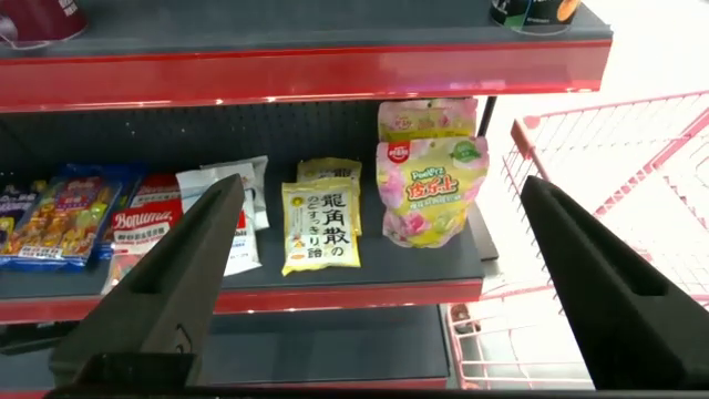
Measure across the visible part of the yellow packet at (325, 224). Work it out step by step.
True size ≈ 12.0 cm
Edge pixels: (285, 228), (351, 222)
Size in the image = √((351 − 285)² + (228 − 222)²) = 66 px
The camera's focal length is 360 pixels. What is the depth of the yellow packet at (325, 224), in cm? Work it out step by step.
Distance = focal length × true size / size in the image = 360 × 12.0 / 66 = 65.5 cm
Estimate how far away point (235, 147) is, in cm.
74.8
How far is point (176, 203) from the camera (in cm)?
66.5
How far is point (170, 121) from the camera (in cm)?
70.7
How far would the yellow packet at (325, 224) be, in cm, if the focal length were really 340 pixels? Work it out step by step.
Distance = focal length × true size / size in the image = 340 × 12.0 / 66 = 61.8 cm
